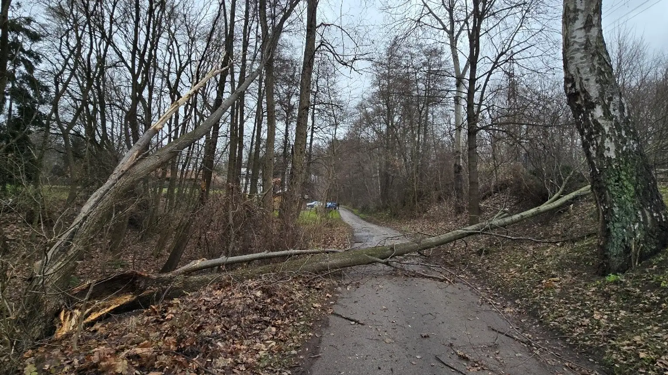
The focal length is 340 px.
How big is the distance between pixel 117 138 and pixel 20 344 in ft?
45.5

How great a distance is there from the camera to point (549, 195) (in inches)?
387

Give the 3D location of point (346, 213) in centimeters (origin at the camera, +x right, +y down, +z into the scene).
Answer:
(137, 301, 3888)

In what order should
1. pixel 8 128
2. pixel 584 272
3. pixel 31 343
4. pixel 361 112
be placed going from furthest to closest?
pixel 361 112
pixel 8 128
pixel 584 272
pixel 31 343

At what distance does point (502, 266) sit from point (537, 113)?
535cm

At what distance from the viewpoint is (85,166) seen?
11789mm

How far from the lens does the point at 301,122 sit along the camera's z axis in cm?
949

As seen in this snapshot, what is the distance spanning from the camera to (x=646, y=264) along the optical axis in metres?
4.98

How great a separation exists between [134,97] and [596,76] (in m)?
13.2

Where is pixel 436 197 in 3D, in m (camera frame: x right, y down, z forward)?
(6.58, 0.63, 21.80)

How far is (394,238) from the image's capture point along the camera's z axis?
27.9 feet

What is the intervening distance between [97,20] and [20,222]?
10.8m

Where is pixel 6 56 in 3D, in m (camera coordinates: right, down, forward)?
(-8.80, -3.52, 9.16)

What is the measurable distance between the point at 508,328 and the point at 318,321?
9.12ft

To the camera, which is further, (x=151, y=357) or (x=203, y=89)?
(x=203, y=89)

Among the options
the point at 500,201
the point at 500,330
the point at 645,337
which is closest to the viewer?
the point at 645,337

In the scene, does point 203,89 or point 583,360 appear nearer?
point 583,360

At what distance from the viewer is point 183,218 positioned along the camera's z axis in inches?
346

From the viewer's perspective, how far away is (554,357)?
13.2 feet

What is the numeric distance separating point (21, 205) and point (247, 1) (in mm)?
9149

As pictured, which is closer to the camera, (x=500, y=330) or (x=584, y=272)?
(x=500, y=330)

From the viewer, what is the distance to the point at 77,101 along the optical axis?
13148mm

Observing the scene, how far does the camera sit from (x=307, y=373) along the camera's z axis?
12.5 ft
